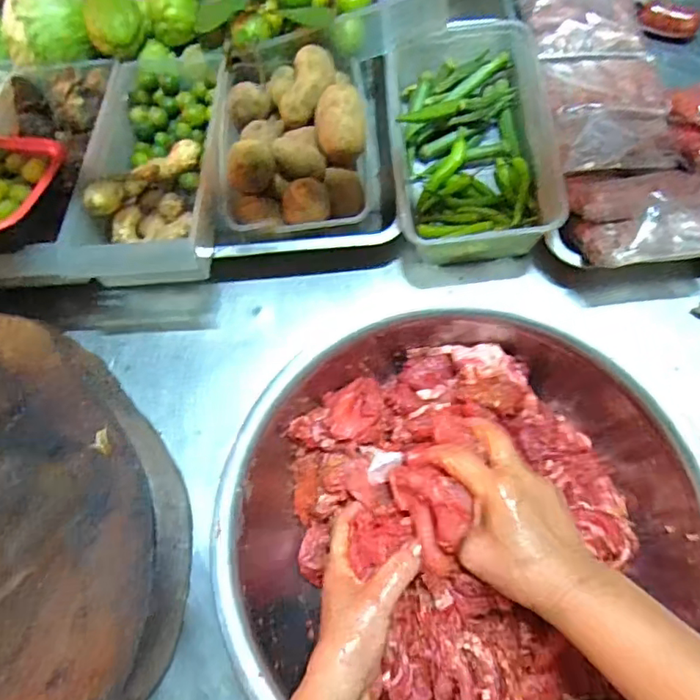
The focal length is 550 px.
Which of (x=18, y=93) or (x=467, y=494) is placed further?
(x=18, y=93)

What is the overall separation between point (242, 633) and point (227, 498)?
0.324 ft

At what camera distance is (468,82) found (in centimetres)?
61.8

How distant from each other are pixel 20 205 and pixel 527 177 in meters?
0.50

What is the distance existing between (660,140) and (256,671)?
61.4 cm

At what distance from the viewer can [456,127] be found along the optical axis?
620mm

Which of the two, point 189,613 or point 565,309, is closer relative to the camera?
point 189,613

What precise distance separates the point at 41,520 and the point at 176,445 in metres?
0.14

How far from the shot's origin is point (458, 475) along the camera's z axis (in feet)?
1.32

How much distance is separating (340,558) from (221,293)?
0.32m

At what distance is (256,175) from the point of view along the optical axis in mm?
572

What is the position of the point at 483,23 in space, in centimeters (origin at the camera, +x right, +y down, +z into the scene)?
(14.6, -35.9, 60.7)

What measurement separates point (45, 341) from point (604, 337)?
56.1 centimetres

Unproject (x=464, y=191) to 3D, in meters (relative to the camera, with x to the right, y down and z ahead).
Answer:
(0.126, -0.176, 0.612)

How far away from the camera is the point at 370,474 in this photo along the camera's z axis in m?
0.48

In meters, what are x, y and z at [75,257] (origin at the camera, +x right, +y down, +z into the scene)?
(-0.264, -0.088, 0.531)

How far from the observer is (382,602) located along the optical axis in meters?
0.39

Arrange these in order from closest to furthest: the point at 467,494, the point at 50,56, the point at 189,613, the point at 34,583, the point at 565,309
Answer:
the point at 467,494
the point at 34,583
the point at 189,613
the point at 565,309
the point at 50,56

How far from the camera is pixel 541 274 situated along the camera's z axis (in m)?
0.59

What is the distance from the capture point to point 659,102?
0.59 m

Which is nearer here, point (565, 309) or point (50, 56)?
point (565, 309)

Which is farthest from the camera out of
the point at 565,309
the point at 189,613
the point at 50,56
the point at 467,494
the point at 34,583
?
the point at 50,56

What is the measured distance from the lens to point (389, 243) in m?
0.60
